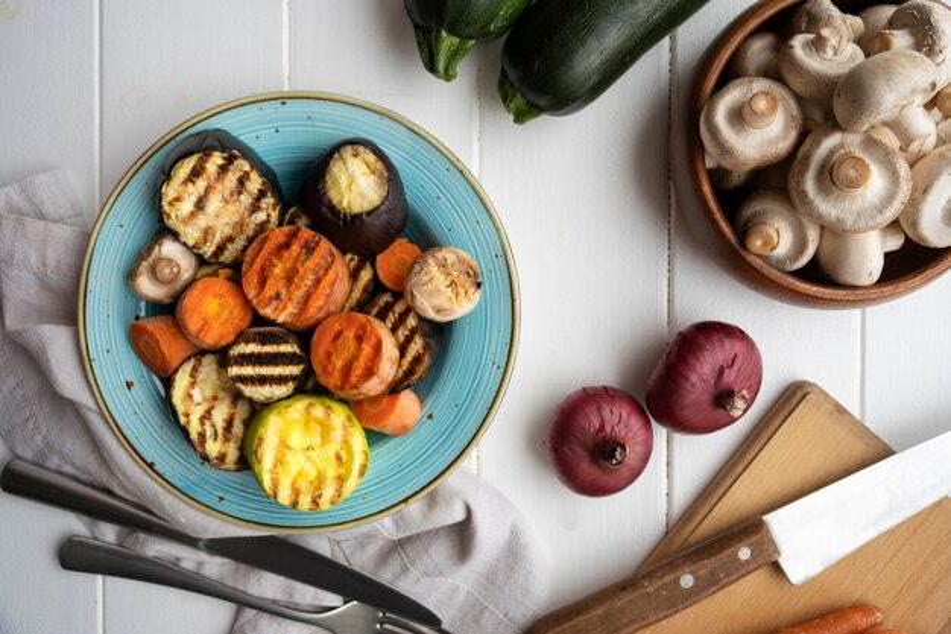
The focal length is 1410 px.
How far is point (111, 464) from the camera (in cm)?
74.4
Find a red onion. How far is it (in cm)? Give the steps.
Location: (705, 379)
Opposite edges: (658, 421), (749, 338)
Apparent size = √((749 − 658)² + (421 − 338)²) = 123 px
True size ≈ 6.5 cm
Depth = focal length × true size ÷ apparent size = 1410 × 6.5 ÷ 123 = 74.5 cm
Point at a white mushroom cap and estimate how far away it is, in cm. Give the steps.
Location: (848, 180)
Opposite edges: (792, 168), (907, 195)
Apparent size = √((907 − 792)² + (195 − 168)²) = 118 px
True size ≈ 5.6 cm
Depth = focal length × true size ÷ apparent size = 1410 × 5.6 ÷ 118 = 66.9 cm
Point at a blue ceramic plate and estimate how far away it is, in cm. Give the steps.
Location: (429, 224)
Opposite edges: (85, 351), (514, 275)
Apparent size = √((514 − 85)² + (351 − 275)²) = 436 px
True size ≈ 22.0 cm
Depth = focal length × true size ÷ apparent size = 1410 × 22.0 ÷ 436 = 71.1 cm
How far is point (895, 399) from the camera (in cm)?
79.4
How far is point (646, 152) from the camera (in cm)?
77.3
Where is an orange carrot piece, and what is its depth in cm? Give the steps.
Location: (213, 312)
Opposite edges: (178, 320), (249, 304)
Apparent size = √((249 − 178)² + (320 − 304)²) = 73 px
True size ≈ 3.6 cm
Depth = focal length × true size ÷ apparent size = 1410 × 3.6 ÷ 73 = 69.5 cm
